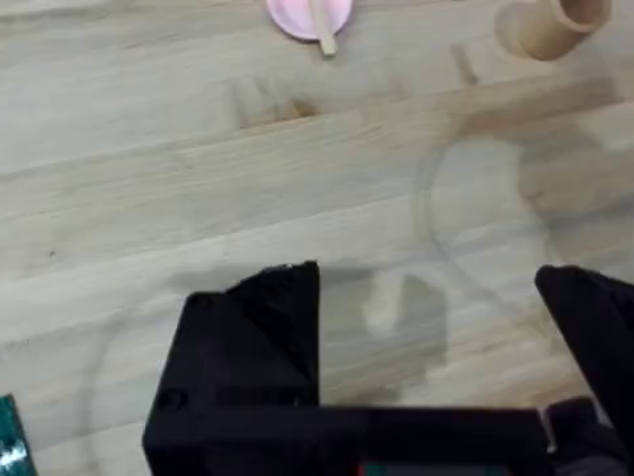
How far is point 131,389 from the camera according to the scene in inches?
16.02

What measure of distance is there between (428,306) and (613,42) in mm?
340

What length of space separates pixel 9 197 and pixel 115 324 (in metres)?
0.140

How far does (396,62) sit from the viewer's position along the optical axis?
468 mm

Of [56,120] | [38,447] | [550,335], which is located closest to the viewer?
[38,447]

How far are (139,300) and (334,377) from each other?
18.3cm

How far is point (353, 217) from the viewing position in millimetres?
446

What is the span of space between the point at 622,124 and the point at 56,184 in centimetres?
54.7

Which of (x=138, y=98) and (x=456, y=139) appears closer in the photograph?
(x=138, y=98)

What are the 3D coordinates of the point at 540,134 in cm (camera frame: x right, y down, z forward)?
(22.3, -10.3, 47.8)

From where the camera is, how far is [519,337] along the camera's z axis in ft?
1.482

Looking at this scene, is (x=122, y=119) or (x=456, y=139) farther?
(x=456, y=139)

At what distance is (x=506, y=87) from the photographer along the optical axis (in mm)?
479

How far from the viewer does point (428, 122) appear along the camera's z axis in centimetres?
46.5

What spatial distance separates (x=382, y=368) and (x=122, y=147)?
0.304m

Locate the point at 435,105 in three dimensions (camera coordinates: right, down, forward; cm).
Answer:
(11.5, -12.9, 46.8)

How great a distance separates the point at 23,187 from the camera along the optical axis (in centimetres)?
41.4

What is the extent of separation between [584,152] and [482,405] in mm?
269

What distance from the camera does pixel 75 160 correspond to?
0.421m

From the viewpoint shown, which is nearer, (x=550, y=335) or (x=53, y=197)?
(x=53, y=197)

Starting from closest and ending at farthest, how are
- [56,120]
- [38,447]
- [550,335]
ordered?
[38,447], [56,120], [550,335]

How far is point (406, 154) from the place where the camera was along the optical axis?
1.505 ft

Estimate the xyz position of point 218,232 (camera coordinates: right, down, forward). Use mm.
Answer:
(-88, -5, 430)
